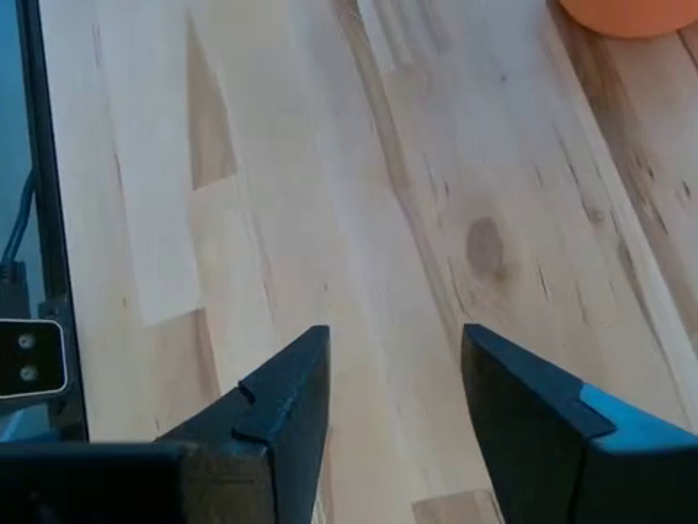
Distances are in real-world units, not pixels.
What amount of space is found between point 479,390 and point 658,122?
0.18 meters

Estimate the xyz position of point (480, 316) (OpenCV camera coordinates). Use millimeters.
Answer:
(61, 25, 217)

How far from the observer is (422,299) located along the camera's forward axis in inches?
8.96

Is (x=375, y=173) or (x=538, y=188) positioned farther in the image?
(x=375, y=173)

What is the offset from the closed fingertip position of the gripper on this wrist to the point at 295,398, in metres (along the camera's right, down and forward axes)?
(-0.020, 0.001, -0.038)

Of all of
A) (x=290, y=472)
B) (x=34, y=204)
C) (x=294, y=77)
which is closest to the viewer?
(x=290, y=472)

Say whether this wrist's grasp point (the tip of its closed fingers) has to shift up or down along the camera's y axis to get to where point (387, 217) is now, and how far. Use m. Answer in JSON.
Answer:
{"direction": "up", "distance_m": 0.041}

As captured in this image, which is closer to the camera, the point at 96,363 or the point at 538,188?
the point at 538,188

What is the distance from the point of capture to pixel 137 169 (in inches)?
11.85

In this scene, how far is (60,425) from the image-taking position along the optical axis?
28.1cm

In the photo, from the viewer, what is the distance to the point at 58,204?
1.049 ft

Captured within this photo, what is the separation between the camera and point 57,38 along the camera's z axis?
1.137 ft

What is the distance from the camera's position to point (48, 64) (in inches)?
13.60

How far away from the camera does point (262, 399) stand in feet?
0.23

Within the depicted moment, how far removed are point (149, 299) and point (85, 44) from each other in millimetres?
196

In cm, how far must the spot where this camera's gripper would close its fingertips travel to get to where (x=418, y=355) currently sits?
12.0

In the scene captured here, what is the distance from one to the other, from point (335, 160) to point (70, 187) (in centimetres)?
19.1

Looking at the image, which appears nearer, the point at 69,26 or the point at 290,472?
the point at 290,472

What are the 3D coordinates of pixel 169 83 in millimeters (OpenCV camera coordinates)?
(-114, -114, 303)

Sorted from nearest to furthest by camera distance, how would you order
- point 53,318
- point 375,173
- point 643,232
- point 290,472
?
point 290,472 → point 643,232 → point 375,173 → point 53,318

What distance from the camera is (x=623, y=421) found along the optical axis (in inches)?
2.45

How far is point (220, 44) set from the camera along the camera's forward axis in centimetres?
29.4

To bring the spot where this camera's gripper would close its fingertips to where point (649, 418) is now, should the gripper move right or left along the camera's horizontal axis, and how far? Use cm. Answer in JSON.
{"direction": "right", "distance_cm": 2.9}

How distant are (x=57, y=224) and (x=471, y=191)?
0.27 metres

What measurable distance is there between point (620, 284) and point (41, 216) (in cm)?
35.0

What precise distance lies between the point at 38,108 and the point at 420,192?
0.945 ft

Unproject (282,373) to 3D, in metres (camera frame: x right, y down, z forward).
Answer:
(-0.011, 0.019, 0.079)
